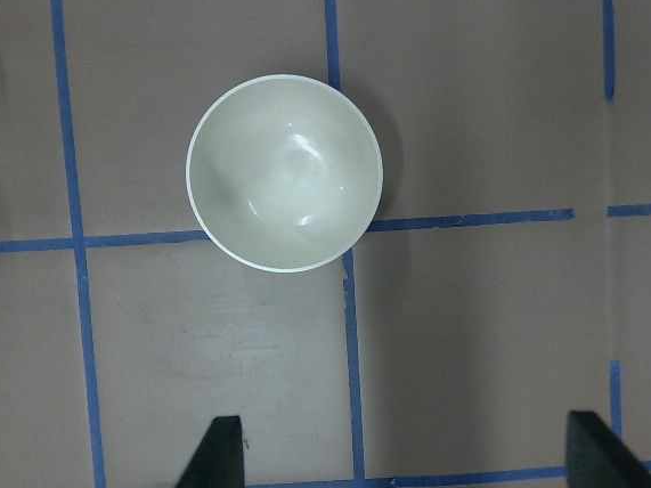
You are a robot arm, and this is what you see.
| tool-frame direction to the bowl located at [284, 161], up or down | up |
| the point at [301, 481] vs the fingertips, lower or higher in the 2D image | lower |
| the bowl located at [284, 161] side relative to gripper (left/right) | left |
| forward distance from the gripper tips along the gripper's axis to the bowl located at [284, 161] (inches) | 12.5 |
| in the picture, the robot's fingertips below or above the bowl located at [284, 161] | below |
